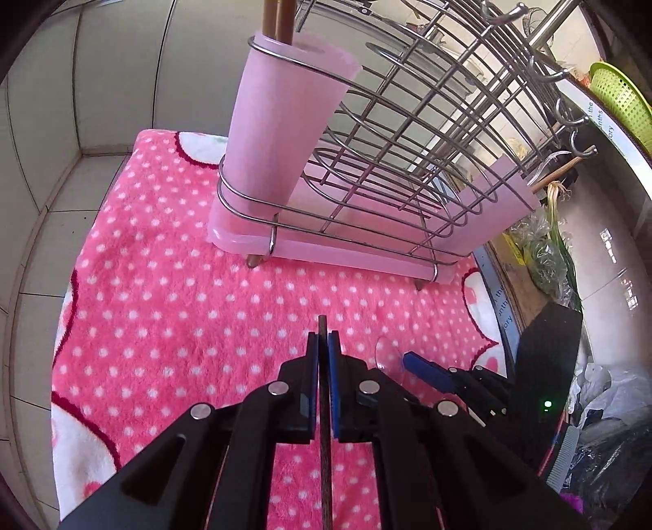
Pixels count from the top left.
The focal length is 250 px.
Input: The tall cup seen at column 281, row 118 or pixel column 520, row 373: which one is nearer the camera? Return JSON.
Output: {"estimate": "pixel column 520, row 373"}
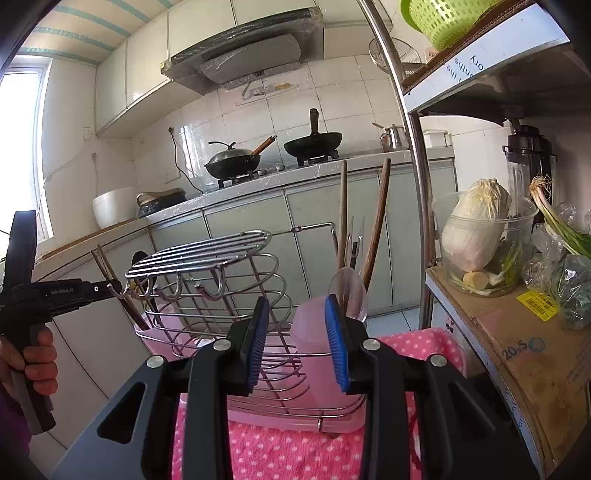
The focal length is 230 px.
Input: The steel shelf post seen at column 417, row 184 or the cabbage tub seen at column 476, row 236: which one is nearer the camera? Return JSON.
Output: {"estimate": "cabbage tub"}
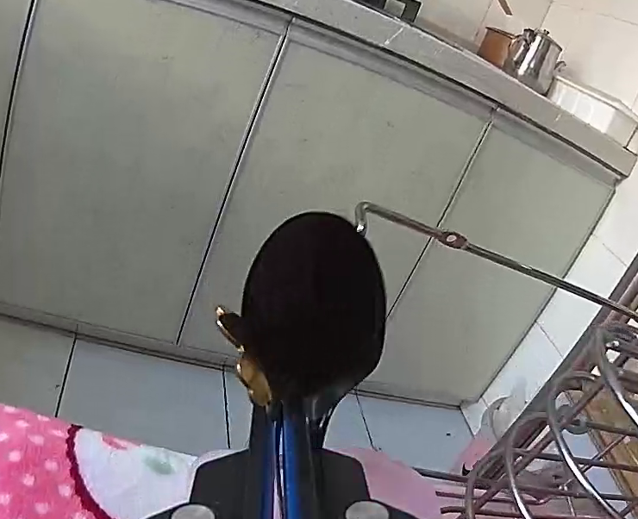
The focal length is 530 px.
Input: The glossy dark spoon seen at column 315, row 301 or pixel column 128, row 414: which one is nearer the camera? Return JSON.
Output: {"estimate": "glossy dark spoon seen at column 315, row 301"}
